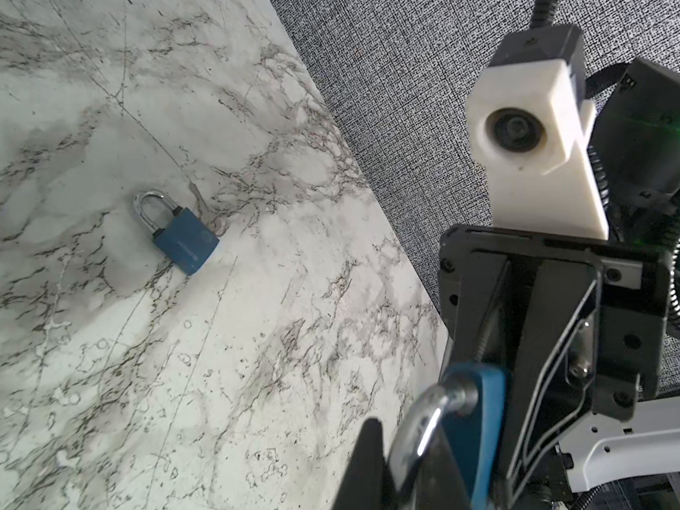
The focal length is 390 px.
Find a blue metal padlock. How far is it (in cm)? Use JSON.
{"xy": [185, 238], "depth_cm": 28.0}
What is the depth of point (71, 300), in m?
0.22
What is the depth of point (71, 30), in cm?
28.4
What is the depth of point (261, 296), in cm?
33.8
